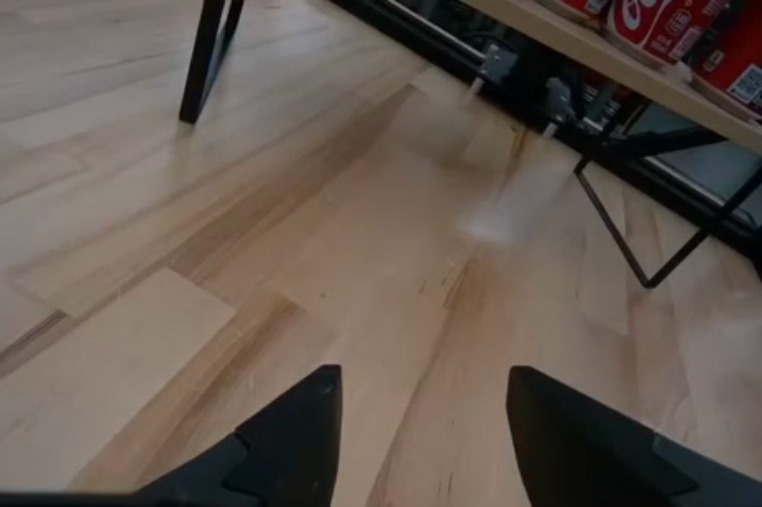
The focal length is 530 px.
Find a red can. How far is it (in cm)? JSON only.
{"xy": [656, 27], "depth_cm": 34.7}
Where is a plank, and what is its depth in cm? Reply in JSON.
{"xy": [23, 435], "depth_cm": 17.6}
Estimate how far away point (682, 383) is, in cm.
38.4
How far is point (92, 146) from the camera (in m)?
0.29
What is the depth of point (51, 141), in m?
0.28
